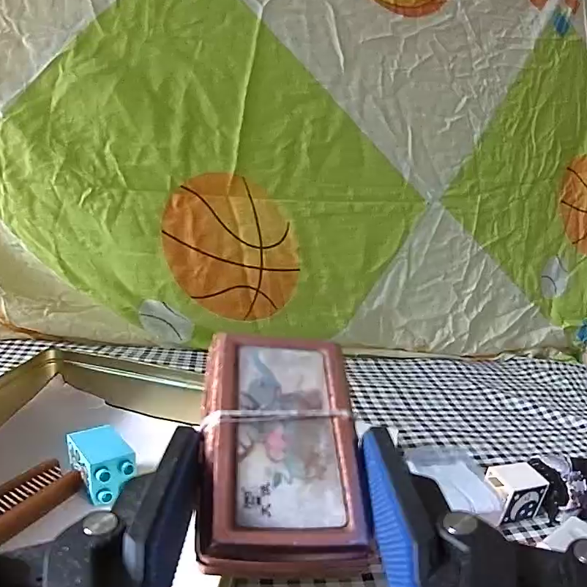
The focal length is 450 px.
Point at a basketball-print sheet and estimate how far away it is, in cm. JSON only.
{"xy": [120, 83], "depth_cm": 38.9}
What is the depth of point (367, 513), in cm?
10.1
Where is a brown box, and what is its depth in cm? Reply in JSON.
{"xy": [283, 509], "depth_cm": 9.9}
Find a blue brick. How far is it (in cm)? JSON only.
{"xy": [100, 453], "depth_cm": 24.1}
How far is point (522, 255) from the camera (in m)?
0.566
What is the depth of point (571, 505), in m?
0.244
